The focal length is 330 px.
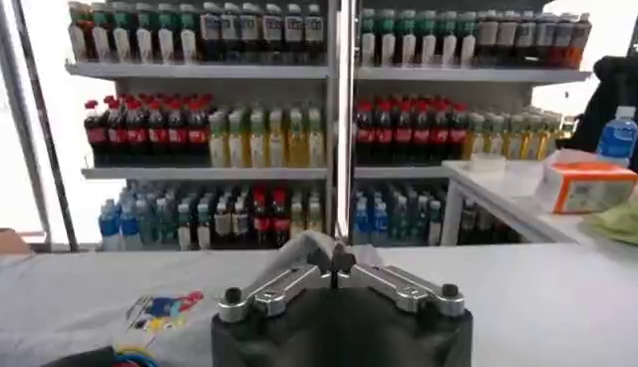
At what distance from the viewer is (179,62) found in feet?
3.76

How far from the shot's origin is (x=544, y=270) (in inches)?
18.05

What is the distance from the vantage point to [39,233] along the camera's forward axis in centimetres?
190.0

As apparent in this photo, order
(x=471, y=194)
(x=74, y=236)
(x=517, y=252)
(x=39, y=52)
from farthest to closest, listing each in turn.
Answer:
(x=39, y=52) → (x=74, y=236) → (x=471, y=194) → (x=517, y=252)

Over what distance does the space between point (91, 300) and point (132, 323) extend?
7.7 centimetres

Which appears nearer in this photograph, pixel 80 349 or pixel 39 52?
pixel 80 349

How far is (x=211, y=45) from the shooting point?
1.14 meters

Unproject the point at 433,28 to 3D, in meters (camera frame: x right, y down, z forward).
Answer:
(0.392, -0.572, 1.165)

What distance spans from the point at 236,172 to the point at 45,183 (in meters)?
1.37

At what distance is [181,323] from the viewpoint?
0.34 m

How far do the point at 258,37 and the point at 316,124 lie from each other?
359 millimetres

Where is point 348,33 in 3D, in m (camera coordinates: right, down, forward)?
(0.077, -0.469, 0.989)

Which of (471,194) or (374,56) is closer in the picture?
(471,194)

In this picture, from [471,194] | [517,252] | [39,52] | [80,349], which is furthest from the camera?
[39,52]

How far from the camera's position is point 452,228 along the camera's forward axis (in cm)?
112.8

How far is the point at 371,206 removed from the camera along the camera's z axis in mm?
1335

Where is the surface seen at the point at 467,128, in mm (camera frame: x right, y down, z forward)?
(548, -233, 1249)

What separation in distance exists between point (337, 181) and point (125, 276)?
2.574 feet

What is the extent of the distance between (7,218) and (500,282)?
251.2 centimetres

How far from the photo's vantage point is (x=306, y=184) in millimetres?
1451

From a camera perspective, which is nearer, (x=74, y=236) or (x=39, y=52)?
(x=74, y=236)

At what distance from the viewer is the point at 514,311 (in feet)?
1.23

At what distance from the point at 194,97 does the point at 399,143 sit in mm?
847
